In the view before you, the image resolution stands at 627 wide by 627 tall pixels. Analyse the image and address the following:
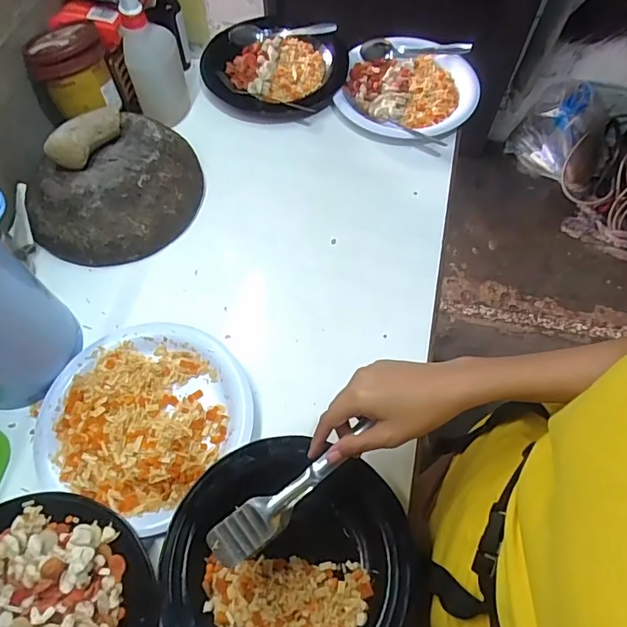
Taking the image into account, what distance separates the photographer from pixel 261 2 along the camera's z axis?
1.645 m

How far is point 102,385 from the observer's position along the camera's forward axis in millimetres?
536

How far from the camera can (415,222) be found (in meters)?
0.665

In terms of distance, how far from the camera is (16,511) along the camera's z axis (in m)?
0.468

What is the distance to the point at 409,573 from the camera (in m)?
0.451

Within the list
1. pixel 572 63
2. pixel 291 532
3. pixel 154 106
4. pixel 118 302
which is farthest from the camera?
pixel 572 63

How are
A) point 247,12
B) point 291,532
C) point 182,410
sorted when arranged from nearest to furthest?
1. point 291,532
2. point 182,410
3. point 247,12

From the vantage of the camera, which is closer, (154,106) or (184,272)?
(184,272)

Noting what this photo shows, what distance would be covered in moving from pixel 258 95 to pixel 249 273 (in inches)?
11.99

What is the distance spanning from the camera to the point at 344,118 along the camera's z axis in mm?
726

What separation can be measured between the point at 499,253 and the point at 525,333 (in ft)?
0.980

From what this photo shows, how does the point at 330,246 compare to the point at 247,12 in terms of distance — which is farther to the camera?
the point at 247,12

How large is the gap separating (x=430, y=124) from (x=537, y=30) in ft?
3.330

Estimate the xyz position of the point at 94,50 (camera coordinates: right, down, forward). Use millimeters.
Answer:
(-265, -318, 598)

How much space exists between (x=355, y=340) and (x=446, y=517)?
0.212 m

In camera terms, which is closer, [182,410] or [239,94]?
[182,410]

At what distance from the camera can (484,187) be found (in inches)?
71.15

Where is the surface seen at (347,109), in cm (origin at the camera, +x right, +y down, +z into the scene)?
(5.0, -30.1, 73.0)

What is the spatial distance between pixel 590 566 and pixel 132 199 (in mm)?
577

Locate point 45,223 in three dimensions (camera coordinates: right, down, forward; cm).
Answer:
(-32.6, -11.0, 60.3)

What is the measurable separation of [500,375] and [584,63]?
151.8 cm

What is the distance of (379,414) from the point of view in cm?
39.8

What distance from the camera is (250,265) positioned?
0.629 meters
